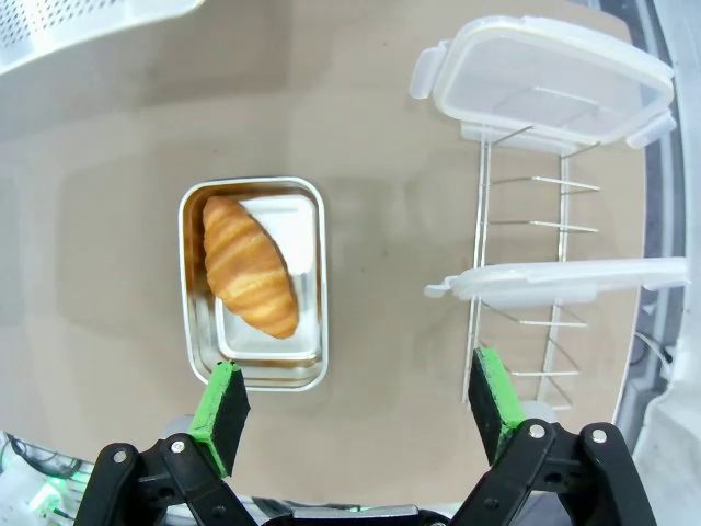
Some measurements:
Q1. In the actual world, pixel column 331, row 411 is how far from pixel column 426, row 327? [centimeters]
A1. 13.3 cm.

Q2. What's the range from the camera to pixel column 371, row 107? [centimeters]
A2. 36.1 cm.

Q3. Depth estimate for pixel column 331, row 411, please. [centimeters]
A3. 40.3 cm.

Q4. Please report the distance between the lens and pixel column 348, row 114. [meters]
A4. 0.362 m.

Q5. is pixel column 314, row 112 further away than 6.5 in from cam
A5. Yep.

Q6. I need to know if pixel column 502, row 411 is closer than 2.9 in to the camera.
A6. Nope.

